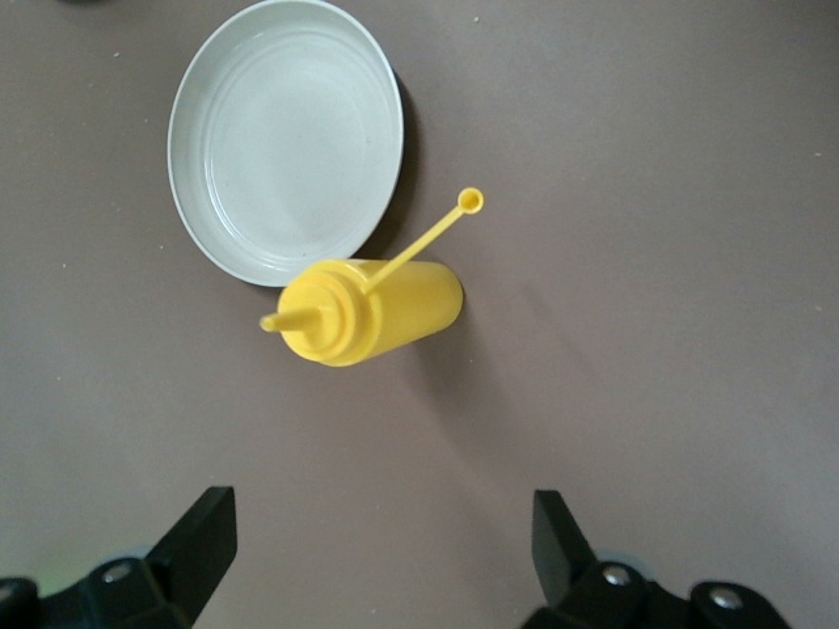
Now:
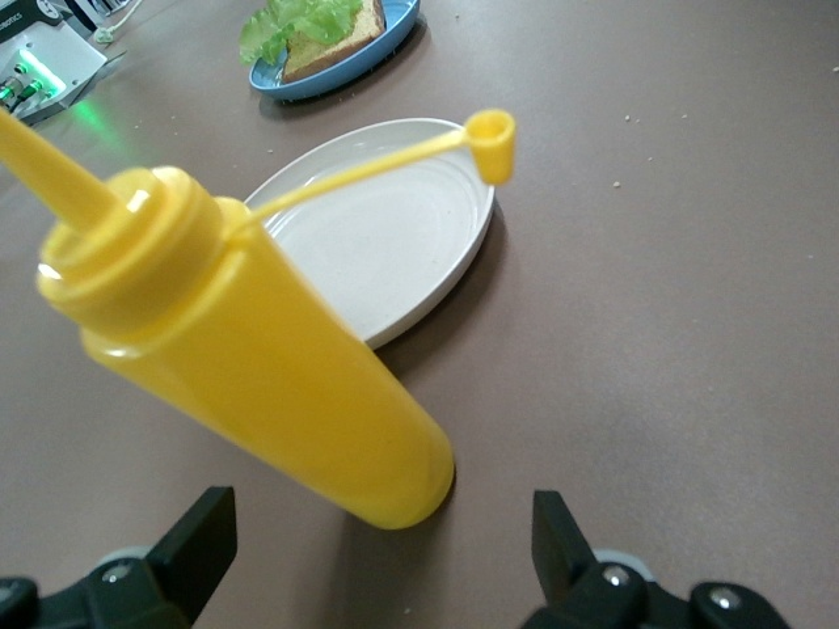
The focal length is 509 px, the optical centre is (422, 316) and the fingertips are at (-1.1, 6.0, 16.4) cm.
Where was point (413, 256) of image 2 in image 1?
[347, 146]
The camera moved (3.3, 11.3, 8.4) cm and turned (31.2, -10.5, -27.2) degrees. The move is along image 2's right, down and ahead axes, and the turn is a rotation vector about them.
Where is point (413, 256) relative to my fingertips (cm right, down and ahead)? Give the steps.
In image 1: (347, 146)
Lens distortion: small
Without the rotation = (347, 146) rotated by (-31.2, 10.5, 27.2) degrees = (459, 429)
Disparity in y = 429 - 256 = 173 px
Pixels from centre = 429 - 316 = 113 px
Depth = (focal length * move down - pixels from centre * move ahead) / disparity = (509 * 11.3 - 113 * 8.4) / 173 = (5751.7 - 949.2) / 173 = 4802.5 / 173 = 27.8 cm
Right of the camera = (x - centre x) * depth / focal length = (413 - 422) * 27.8 / 509 = -0.5 cm
Down from the camera = (y - centre y) * depth / focal length = (256 - 316) * 27.8 / 509 = -3.3 cm
From the fingertips = (right, down, depth) - fingertips = (-0.5, -3.3, 27.8) - (-1.1, 6.0, 16.4) = (0.6, -9.3, 11.4) cm
Would the fingertips close on that exact spot? no
